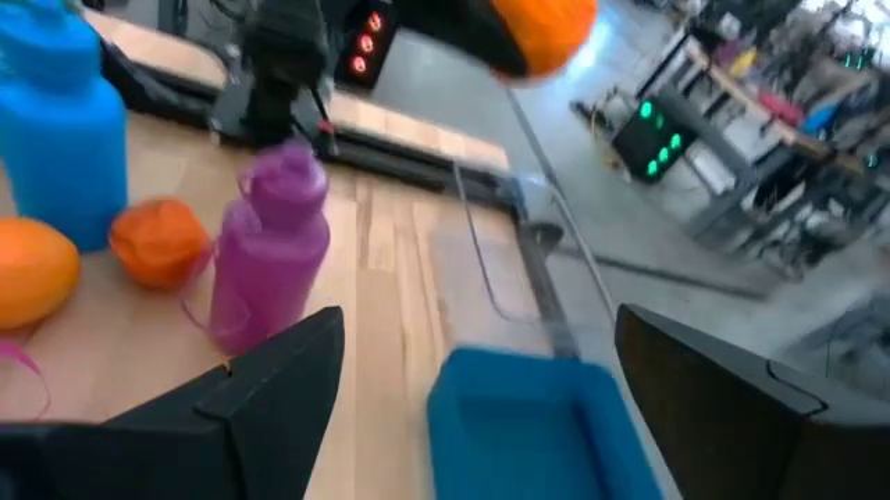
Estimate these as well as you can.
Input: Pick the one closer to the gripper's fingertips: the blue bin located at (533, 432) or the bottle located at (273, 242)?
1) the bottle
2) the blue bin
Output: 1
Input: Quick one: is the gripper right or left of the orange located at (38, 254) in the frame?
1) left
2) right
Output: 2
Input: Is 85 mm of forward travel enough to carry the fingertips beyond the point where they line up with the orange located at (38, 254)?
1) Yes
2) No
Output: 2
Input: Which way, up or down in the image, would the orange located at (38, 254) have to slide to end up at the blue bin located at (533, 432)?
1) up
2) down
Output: 2
